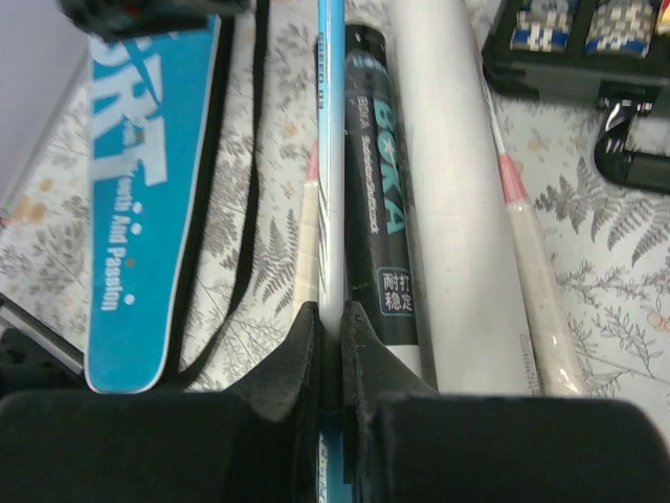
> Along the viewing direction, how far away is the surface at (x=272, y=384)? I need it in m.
Somewhere near 0.082 m.
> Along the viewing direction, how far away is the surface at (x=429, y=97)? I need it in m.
Somewhere near 0.344 m.
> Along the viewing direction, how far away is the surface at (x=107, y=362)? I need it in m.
Somewhere near 0.442 m.
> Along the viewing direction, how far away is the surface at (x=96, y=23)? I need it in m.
Somewhere near 0.281 m.
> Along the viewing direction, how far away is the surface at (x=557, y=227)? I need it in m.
Somewhere near 0.348 m.
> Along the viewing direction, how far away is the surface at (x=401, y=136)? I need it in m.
Somewhere near 0.374 m.
